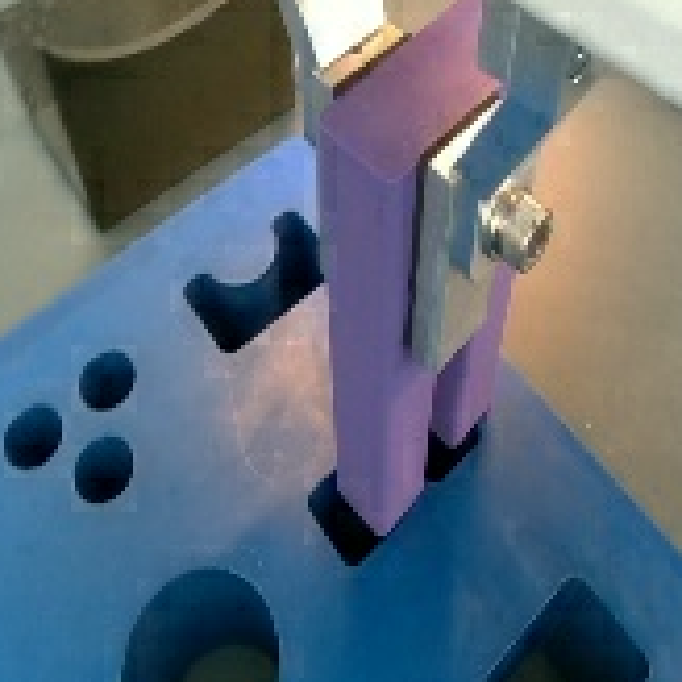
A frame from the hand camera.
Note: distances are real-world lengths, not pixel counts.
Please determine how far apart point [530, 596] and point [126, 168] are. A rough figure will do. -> around 24cm
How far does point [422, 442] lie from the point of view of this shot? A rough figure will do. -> around 18cm
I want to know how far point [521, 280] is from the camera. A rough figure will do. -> around 30cm
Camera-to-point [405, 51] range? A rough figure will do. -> around 14cm
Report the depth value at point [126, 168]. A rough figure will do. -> around 31cm
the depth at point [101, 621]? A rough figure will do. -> around 18cm
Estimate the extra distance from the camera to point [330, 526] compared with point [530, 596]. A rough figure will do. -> around 3cm
